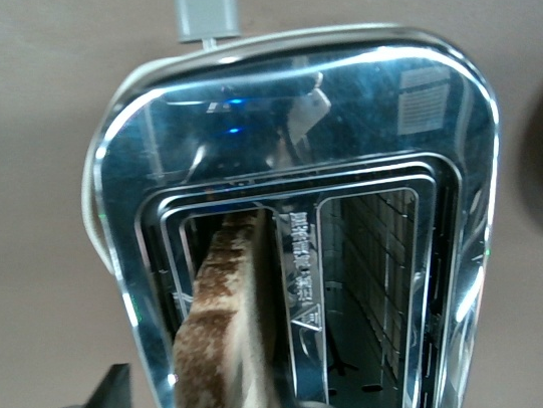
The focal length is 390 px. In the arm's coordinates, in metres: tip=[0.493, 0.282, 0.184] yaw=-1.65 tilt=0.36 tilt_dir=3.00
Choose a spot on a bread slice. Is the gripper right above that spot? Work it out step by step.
Bread slice: at (225, 386)
Going straight down, the gripper lands at: (200, 381)
Error right in the picture: about 0.011 m
Error up in the picture: about 0.025 m
Picture right, in the arm's axes = (cos(yaw), sin(yaw)) = (cos(-1.65), sin(-1.65)) = (-0.079, -0.997)
Picture up, in the arm's axes = (-sin(yaw), cos(yaw)) = (0.997, -0.079)
Move = error right * picture right + error up * picture up = 0.011 * (-0.079, -0.997) + 0.025 * (0.997, -0.079) = (0.024, -0.013) m
Target = tip + move = (0.493, 0.282) + (0.024, -0.013) = (0.517, 0.269) m
Distance to move = sqrt(0.024^2 + (-0.013)^2) = 0.027 m
Lined up (within 0.02 m)? 0.027 >= 0.02, so no
